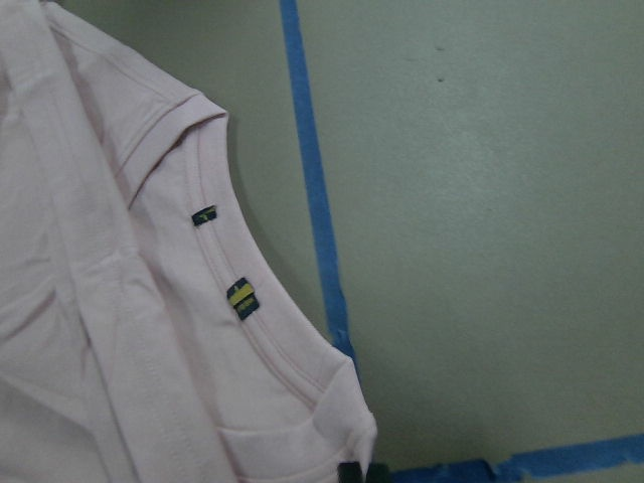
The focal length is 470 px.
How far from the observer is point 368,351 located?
0.651 feet

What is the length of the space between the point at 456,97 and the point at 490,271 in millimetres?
95

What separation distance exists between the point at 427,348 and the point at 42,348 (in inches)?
6.78

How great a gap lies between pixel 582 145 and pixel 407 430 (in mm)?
157

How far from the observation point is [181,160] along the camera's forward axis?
24.0cm

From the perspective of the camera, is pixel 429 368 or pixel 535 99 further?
pixel 535 99

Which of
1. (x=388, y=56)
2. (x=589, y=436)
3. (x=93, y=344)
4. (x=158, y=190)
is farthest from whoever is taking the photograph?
(x=388, y=56)

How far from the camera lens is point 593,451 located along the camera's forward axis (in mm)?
176

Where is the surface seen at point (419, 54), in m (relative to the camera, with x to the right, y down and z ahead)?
(0.052, -0.101, 0.254)

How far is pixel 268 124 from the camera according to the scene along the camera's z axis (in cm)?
24.7

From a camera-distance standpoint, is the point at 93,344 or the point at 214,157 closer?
the point at 93,344

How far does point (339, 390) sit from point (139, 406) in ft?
0.28

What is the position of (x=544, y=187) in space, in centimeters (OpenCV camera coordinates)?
(10.4, -2.5, 21.8)

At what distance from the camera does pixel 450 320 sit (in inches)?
7.87

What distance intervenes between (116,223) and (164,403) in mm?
89

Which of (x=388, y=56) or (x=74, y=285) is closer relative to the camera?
(x=74, y=285)

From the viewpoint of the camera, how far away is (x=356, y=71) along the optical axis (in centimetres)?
25.4

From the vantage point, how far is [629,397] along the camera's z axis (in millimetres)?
181

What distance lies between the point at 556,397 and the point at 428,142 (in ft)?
0.42

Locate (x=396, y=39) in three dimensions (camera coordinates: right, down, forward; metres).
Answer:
(0.041, -0.112, 0.259)

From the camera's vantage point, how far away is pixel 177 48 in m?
0.27

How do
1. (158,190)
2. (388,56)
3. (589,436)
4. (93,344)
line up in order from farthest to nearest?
1. (388,56)
2. (158,190)
3. (93,344)
4. (589,436)

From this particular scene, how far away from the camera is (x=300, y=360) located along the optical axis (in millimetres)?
194
